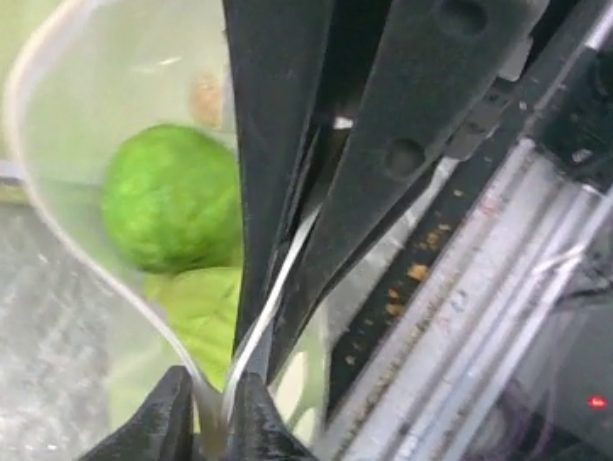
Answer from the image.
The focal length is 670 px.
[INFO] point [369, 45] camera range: 12.8 centimetres
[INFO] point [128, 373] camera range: 43.7 centimetres
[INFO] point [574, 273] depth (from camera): 54.2 centimetres
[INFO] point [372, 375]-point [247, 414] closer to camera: Point [247, 414]
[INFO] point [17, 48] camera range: 52.1 centimetres
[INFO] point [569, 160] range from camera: 56.5 centimetres
